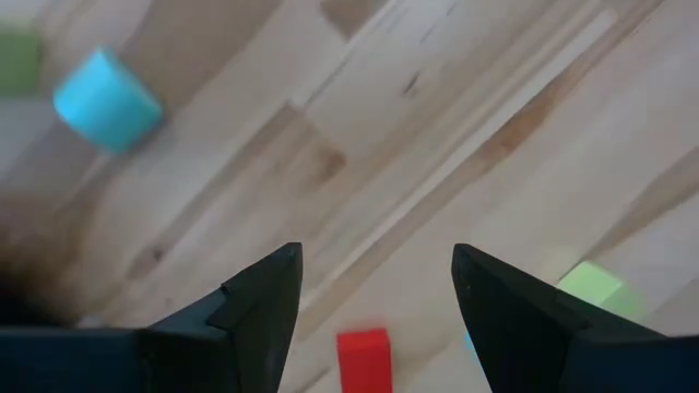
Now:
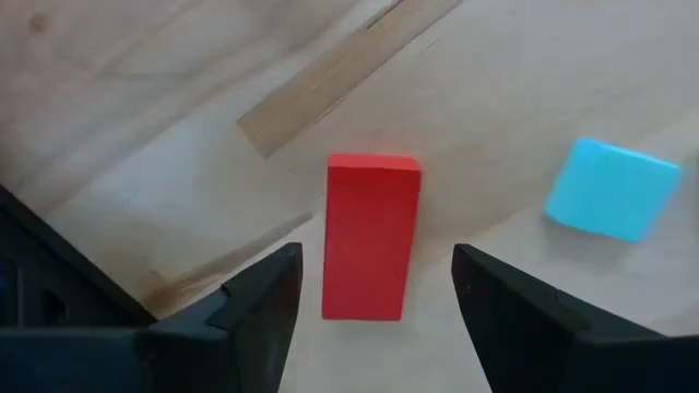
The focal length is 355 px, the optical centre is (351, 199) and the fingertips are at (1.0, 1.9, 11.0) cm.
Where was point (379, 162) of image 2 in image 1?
[365, 339]
